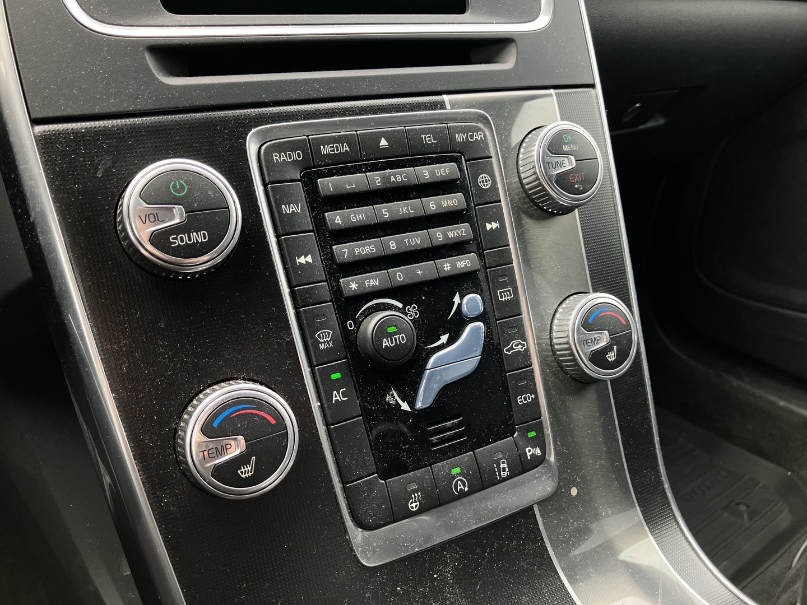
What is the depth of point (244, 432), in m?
0.227
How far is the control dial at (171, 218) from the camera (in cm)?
23.1
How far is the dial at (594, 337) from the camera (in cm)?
30.4
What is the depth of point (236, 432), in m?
0.227
